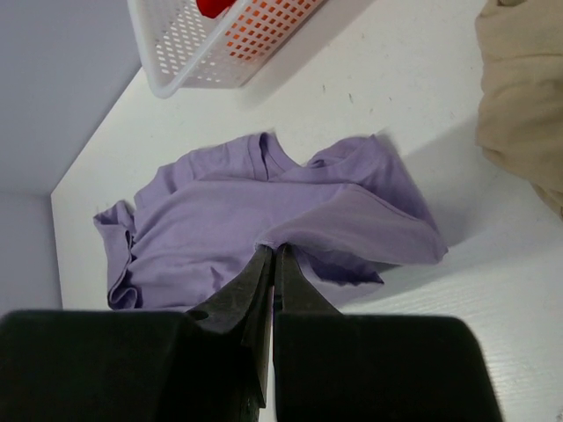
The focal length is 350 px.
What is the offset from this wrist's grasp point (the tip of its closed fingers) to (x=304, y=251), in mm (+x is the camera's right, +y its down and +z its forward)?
(13, 1, 12)

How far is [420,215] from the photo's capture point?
0.958 feet

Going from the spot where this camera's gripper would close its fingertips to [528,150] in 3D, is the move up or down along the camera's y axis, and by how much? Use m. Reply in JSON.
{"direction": "up", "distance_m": 0.056}

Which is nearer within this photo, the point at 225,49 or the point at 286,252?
the point at 286,252

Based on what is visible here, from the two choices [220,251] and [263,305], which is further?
[220,251]

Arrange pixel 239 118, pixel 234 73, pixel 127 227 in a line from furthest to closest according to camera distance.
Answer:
pixel 127 227 > pixel 239 118 > pixel 234 73

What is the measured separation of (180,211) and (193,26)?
0.841ft

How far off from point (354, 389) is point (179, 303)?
0.52 meters

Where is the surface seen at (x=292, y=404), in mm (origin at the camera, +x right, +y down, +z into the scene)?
(0, 16, 29)

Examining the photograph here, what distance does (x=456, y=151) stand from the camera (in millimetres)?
282

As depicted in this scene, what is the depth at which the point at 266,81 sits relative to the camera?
42.4 cm

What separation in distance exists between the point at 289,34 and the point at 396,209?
249mm

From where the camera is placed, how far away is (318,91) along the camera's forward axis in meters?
0.37

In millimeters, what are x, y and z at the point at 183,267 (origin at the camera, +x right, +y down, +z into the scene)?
(-144, 80, 471)

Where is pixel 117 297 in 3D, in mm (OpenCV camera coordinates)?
(-283, 146, 568)

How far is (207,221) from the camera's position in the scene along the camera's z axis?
469 millimetres

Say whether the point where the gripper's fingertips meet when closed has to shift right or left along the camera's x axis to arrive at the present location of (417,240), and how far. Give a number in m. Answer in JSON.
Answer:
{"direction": "right", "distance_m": 0.106}

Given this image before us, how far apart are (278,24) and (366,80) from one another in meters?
0.12

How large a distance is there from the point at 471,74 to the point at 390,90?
2.74 inches

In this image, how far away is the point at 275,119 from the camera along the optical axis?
0.41 meters

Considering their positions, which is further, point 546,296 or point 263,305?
point 546,296

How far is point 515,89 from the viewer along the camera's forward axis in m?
0.23

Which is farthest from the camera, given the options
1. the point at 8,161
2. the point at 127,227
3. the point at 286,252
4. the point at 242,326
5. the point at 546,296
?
the point at 8,161

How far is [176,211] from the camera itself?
0.51 meters

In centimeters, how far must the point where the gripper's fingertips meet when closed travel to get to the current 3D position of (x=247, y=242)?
27.1

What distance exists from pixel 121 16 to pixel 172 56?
0.21 meters

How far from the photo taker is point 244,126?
1.461ft
